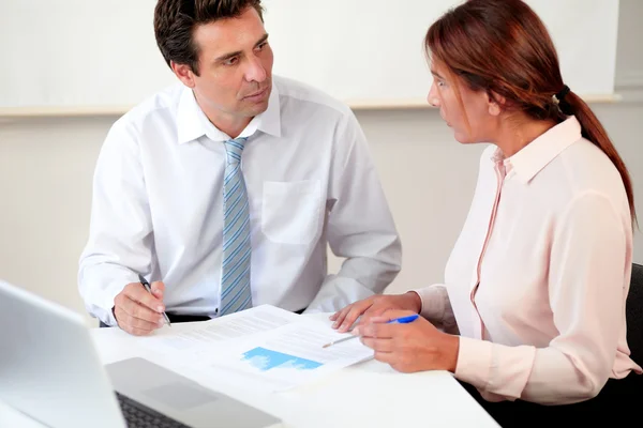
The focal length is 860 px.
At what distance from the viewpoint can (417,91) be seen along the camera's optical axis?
9.52 ft

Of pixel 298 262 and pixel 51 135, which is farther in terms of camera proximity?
pixel 51 135

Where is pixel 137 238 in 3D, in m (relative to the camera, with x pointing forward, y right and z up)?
(2.08, -0.44, -0.06)

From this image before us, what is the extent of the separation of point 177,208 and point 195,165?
0.11 meters

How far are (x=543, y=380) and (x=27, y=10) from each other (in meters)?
2.14

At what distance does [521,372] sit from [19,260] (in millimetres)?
2135

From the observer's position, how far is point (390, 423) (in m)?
1.21

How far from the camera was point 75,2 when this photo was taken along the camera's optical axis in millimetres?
2797

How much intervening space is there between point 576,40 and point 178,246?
1540 millimetres

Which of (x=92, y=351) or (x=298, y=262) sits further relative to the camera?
(x=298, y=262)

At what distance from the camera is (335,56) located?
2.86m

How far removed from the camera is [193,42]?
6.72ft

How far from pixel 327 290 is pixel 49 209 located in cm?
131

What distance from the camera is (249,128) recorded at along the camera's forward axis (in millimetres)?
2084

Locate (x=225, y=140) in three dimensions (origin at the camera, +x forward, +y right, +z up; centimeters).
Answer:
(209, -23, 18)

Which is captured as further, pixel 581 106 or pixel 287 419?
pixel 581 106

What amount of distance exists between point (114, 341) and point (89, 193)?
152 centimetres

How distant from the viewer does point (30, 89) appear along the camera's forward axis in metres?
2.83

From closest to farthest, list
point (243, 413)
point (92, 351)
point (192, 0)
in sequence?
point (92, 351)
point (243, 413)
point (192, 0)

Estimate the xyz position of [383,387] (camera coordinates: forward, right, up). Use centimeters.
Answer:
(133, 10, -27)

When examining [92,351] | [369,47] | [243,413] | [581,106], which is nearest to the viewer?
[92,351]

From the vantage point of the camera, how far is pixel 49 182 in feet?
9.78

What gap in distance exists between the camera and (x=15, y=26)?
9.20ft
